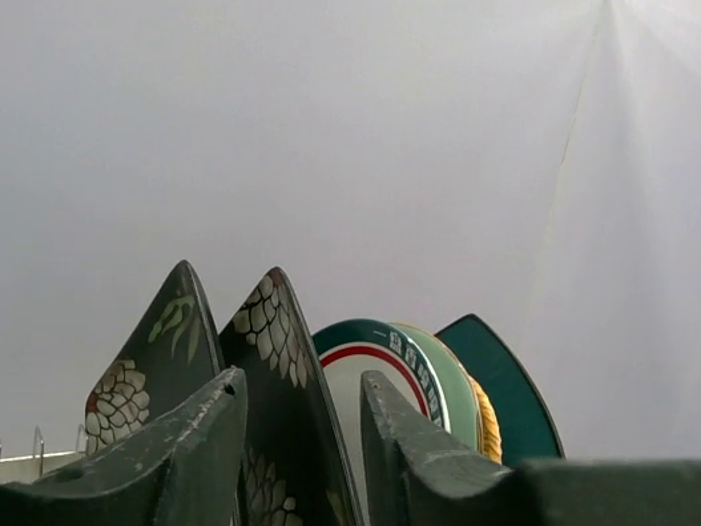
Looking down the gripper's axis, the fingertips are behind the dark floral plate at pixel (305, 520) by 8 mm.
